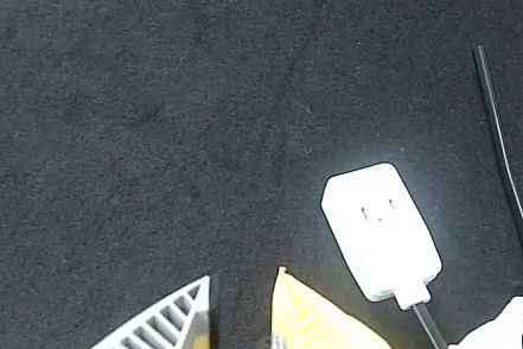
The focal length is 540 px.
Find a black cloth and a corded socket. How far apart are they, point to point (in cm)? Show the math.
Black cloth: at (120, 108), depth ≈ 25.2 cm
Corded socket: at (378, 227), depth ≈ 20.4 cm
Gap across the image ≈ 12.1 cm
Depth gap = 25.2 - 20.4 = 4.8 cm
Distance = sqrt(gap across the image^2 + depth gap^2) = sqrt(12.1^2 + 4.8^2) = 13.0 cm
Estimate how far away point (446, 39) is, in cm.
27.4
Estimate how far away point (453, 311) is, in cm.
20.9
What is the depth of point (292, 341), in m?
0.109
